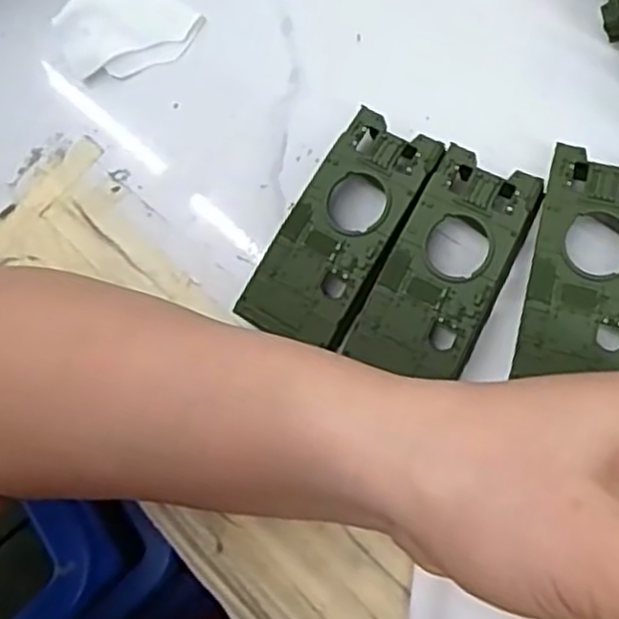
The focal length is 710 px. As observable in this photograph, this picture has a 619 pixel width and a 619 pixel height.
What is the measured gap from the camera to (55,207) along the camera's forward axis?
0.37m

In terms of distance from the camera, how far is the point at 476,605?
269 millimetres

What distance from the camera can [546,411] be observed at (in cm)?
17.9

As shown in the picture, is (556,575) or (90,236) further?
(90,236)

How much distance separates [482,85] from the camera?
32.9cm

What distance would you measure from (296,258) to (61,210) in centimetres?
12.9

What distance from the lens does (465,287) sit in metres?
0.28

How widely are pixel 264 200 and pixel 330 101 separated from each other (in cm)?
5.8

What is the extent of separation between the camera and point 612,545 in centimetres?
16.7

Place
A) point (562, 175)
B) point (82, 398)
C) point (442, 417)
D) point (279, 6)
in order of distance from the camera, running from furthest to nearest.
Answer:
point (279, 6) > point (562, 175) > point (82, 398) > point (442, 417)

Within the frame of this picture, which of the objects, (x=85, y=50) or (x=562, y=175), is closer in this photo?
(x=562, y=175)

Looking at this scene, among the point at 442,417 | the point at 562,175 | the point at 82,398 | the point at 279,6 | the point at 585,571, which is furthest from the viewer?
the point at 279,6

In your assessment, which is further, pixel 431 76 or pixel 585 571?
pixel 431 76

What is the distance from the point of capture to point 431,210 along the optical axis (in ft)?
0.97

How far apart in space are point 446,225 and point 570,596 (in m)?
0.17

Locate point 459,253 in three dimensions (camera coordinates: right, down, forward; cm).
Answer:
(6.5, -2.5, 30.7)

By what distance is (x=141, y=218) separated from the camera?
358 mm

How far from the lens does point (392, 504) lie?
192 mm

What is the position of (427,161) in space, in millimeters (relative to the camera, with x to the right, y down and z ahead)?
(51, -64, 302)

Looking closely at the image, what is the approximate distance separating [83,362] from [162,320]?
2.7 centimetres

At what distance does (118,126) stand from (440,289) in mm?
194

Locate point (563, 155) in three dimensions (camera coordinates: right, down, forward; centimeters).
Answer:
(10.7, -6.4, 28.4)

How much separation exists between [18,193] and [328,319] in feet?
0.59
